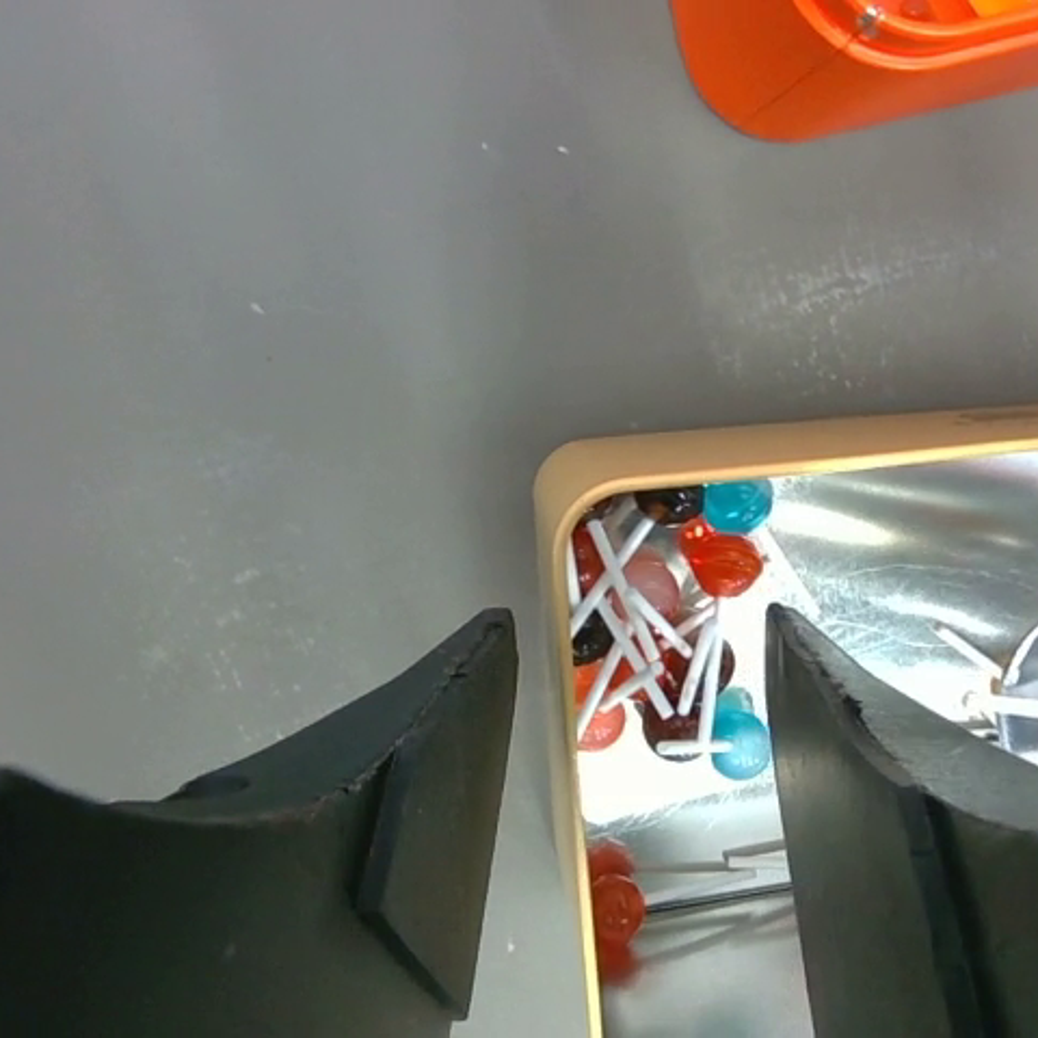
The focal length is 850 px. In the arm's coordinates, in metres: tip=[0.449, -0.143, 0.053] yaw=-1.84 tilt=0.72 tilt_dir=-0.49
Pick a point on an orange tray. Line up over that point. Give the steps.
Orange tray: pixel (790, 70)
Spot straight below the gripper: (624, 607)
Error right in the picture: about 0.024 m
Error up in the picture: about 0.091 m
Picture right, in the arm's axes = (cos(yaw), sin(yaw)) = (cos(-1.84), sin(-1.84)) = (-0.266, -0.964)
Picture up, in the arm's axes = (-sin(yaw), cos(yaw)) = (0.964, -0.266)
Move = error right * picture right + error up * picture up = 0.024 * (-0.266, -0.964) + 0.091 * (0.964, -0.266) = (0.081, -0.047) m
Target = tip + move = (0.449, -0.143) + (0.081, -0.047) = (0.530, -0.190) m
Distance to move = sqrt(0.081^2 + (-0.047)^2) = 0.094 m
Lined up to begin with (within 0.02 m)? 0.094 >= 0.02, so no
